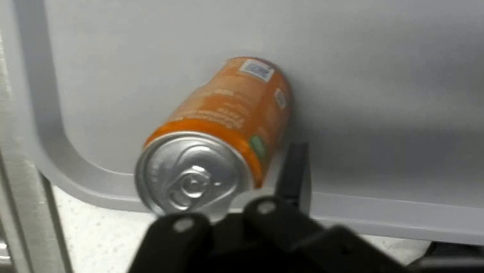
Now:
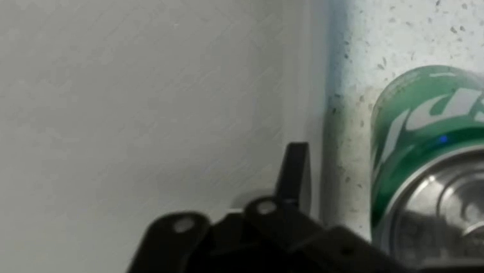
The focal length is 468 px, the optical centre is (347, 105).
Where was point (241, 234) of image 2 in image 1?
on the gripper
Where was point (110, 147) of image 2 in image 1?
out of view
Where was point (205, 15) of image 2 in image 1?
out of view
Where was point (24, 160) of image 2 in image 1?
out of view
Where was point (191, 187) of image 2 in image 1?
out of view
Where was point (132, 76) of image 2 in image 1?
out of view
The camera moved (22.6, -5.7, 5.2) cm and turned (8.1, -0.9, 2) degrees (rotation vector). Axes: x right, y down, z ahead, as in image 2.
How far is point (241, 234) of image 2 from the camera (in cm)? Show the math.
Same point in image 1: it moves with the camera, so can't triangulate
Depth by eye ≈ 11.1 cm
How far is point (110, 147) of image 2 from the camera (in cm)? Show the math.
Same point in image 1: out of view, so can't triangulate
Depth by eye ≈ 22.4 cm
